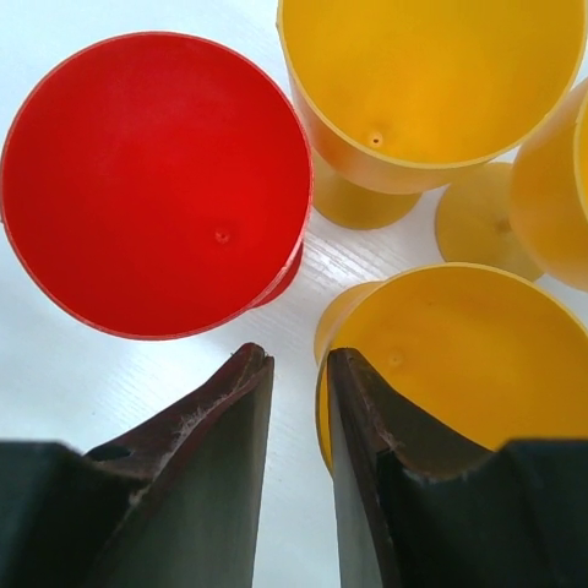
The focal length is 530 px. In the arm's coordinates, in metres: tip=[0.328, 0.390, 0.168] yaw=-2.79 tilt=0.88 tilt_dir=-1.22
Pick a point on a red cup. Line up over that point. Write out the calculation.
Red cup: pixel (186, 110)
Where the gripper would land: (300, 325)
Offset right in the picture ≈ -0.036 m
Offset up in the picture ≈ 0.074 m
Picture right, in the arm's axes = (cos(yaw), sin(yaw)) = (cos(-2.79), sin(-2.79)) = (-0.939, -0.344)
Picture up, in the arm's axes = (-sin(yaw), cos(yaw)) = (0.344, -0.939)
Move = offset right · picture right + offset up · picture up = -0.036 · (-0.939, -0.344) + 0.074 · (0.344, -0.939) = (0.059, -0.057) m
Goal = tip + move = (0.328, 0.390) + (0.059, -0.057) = (0.387, 0.333) m
Distance to move = √(0.059² + (-0.057)²) = 0.082 m
Lined up to begin with (within 0.02 m)? 0.082 ≥ 0.02, so no
